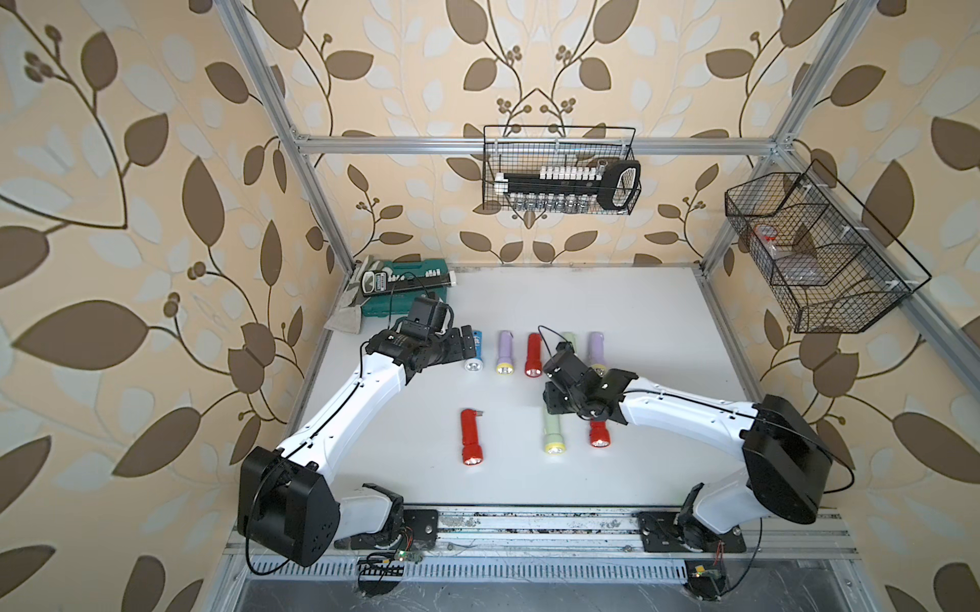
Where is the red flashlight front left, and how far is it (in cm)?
(472, 453), 83.6 cm
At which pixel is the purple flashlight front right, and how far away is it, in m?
(596, 340), 1.021 m
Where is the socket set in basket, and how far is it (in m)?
(615, 184), 0.849 m
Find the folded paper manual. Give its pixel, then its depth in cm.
(347, 319), 109.3 cm
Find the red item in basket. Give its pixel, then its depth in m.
(767, 234), 0.816 m
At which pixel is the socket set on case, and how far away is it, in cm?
(371, 283), 109.6 cm
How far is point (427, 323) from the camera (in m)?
0.628
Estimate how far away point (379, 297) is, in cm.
107.7
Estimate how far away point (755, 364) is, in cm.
105.4
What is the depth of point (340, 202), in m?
1.091
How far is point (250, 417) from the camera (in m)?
0.811
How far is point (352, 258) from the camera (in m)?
1.251
